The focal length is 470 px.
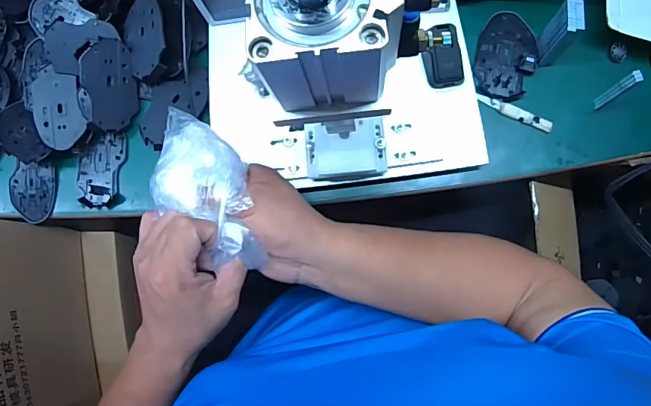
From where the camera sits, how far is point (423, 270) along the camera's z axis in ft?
1.274

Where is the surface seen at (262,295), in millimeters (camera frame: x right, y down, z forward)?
(-88, 133, 645)

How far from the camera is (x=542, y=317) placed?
35.7 cm

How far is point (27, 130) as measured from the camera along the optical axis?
0.531m

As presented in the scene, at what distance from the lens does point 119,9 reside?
1.725ft

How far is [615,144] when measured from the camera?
0.499 m

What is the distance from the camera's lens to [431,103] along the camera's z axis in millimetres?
487

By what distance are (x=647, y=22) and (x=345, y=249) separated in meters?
0.460

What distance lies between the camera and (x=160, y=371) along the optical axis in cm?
37.6

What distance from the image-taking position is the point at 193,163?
0.376 m

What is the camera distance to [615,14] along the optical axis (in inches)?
17.60

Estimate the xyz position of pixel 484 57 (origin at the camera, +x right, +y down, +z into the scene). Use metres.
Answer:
(0.192, -0.170, 0.513)

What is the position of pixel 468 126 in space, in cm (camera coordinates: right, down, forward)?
(15.6, -8.0, 48.5)
